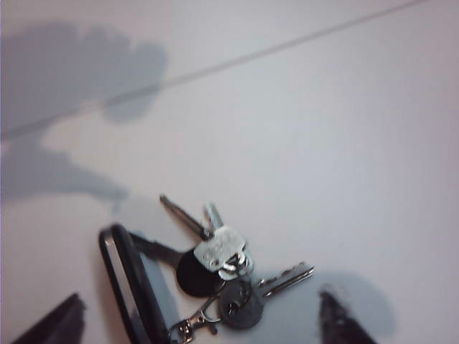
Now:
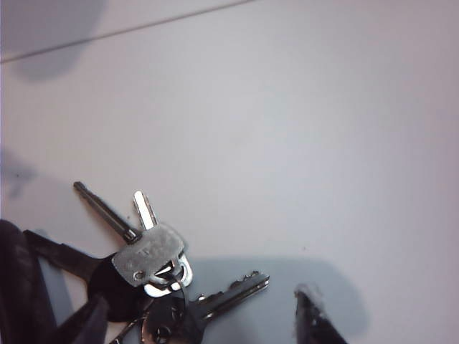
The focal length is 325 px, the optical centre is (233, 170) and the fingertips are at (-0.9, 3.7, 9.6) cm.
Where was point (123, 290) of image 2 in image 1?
[203, 274]
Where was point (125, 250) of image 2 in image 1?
[202, 245]
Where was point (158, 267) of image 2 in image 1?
[227, 258]
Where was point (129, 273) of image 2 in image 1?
[207, 262]
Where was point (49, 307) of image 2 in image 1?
[151, 289]
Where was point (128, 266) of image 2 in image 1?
[206, 257]
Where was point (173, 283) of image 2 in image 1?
[240, 269]
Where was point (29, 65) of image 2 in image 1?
[114, 112]
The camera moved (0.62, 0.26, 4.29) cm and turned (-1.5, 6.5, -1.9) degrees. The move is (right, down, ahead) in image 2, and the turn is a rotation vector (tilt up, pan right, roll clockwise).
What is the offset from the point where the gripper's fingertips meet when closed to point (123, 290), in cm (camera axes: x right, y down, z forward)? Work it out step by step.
In image 1: (203, 274)
Lens distortion: small
Corrected for the turn = (203, 274) rotated by (1.5, -6.5, 1.9) degrees = (162, 265)
Shift in x = 162 − 123 = 39 px
Pixels from centre = 162 − 233 = -71 px
Depth = (focal length × move right − pixels from centre × move ahead) ÷ shift = (325 × 0.62 − (-71) × 4.29) ÷ 39 = (201.5 − (-304.59)) ÷ 39 = 506.09 ÷ 39 = 13.0 cm
Right of the camera = (x − centre x) × depth ÷ focal length = (123 − 233) × 13.0 ÷ 325 = -4.4 cm
Down from the camera = (y − centre y) × depth ÷ focal length = (290 − 170) × 13.0 ÷ 325 = 4.8 cm
Offset = (right, down, depth) − fingertips = (-4.4, 4.8, 13.0) − (-0.9, 3.7, 9.6) = (-3.5, 1.1, 3.4) cm
If I closed now, would that point be between the fingertips? no
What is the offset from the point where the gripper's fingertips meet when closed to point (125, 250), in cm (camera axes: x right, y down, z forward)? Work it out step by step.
In image 1: (202, 245)
Lens distortion: small
Corrected for the turn = (202, 245) rotated by (1.5, -6.5, 1.9) degrees = (162, 236)
Shift in x = 162 − 125 = 37 px
Pixels from centre = 162 − 233 = -71 px
Depth = (focal length × move right − pixels from centre × move ahead) ÷ shift = (325 × 0.62 − (-71) × 4.29) ÷ 37 = (201.5 − (-304.59)) ÷ 37 = 506.09 ÷ 37 = 13.7 cm
Right of the camera = (x − centre x) × depth ÷ focal length = (125 − 233) × 13.7 ÷ 325 = -4.6 cm
Down from the camera = (y − centre y) × depth ÷ focal length = (250 − 170) × 13.7 ÷ 325 = 3.4 cm
Offset = (right, down, depth) − fingertips = (-4.6, 3.4, 13.7) − (-0.9, 3.7, 9.6) = (-3.7, -0.3, 4.1) cm
If I closed now, would that point be between the fingertips? no
